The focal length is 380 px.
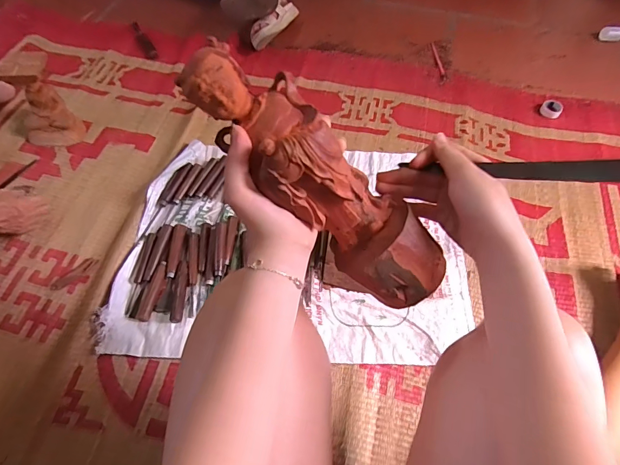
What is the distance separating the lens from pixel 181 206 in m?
0.815

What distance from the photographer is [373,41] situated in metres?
1.122

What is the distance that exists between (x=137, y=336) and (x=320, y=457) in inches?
17.56

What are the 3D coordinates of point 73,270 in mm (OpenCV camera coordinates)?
(-461, 73, 749)

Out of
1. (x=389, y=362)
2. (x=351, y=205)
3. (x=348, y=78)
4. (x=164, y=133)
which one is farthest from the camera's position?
(x=348, y=78)

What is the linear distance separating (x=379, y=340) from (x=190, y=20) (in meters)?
1.026

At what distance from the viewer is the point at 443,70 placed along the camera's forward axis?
1030mm

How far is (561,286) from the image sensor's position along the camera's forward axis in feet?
2.431

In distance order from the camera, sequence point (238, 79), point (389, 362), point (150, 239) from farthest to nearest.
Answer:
point (150, 239) → point (389, 362) → point (238, 79)

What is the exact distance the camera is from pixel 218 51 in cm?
28.0

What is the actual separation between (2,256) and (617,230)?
49.29 inches

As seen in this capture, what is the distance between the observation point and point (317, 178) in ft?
0.957

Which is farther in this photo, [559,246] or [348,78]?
[348,78]

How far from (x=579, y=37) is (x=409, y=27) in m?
0.486

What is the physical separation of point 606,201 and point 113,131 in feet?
3.742

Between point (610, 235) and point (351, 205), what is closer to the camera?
point (351, 205)

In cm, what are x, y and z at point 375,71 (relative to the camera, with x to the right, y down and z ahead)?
(17.6, -43.2, 102.5)

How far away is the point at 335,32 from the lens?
1.122m

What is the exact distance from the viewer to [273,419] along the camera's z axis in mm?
315

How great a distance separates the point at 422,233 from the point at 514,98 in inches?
33.10

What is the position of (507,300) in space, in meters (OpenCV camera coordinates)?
(0.152, 0.053, 0.295)

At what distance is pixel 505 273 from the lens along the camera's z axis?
0.969 feet

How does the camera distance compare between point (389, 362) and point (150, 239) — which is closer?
point (389, 362)
